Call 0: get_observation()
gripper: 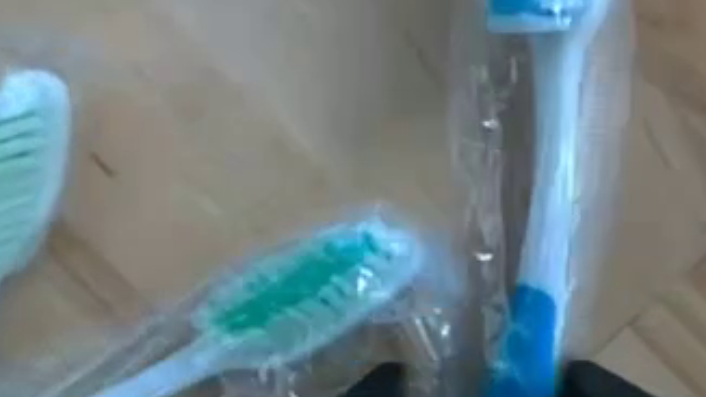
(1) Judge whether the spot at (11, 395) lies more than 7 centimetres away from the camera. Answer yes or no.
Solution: Yes
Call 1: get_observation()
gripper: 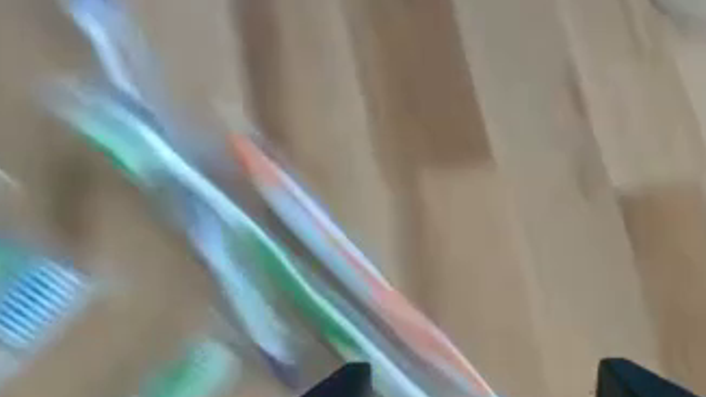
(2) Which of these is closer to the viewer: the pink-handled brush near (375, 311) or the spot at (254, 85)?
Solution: The pink-handled brush near (375, 311)
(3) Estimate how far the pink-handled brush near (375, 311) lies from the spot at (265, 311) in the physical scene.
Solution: ~3.7 centimetres
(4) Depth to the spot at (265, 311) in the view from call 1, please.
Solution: ~23.3 centimetres
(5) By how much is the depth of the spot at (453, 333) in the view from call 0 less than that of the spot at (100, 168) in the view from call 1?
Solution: 16.4 centimetres
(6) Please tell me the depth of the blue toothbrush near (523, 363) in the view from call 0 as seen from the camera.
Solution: ~9.3 centimetres
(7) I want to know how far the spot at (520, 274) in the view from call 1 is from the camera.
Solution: ~24.7 centimetres
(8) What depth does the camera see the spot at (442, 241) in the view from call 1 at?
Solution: ~25.1 centimetres
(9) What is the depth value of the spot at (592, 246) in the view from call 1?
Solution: ~25.2 centimetres
